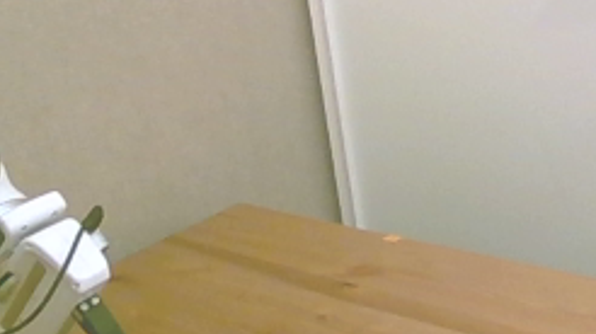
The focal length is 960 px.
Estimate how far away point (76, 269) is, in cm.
82.5
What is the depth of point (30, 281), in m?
0.873
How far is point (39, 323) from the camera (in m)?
0.880
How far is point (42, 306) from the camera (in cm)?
86.8
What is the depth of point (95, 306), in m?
0.854
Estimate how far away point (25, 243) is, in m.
0.837
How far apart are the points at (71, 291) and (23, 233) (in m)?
0.067
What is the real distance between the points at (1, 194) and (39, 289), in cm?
10.0
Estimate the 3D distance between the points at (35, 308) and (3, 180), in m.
0.127
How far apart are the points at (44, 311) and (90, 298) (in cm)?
5.0
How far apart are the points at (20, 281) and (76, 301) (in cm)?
7.4
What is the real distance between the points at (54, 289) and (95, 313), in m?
0.042
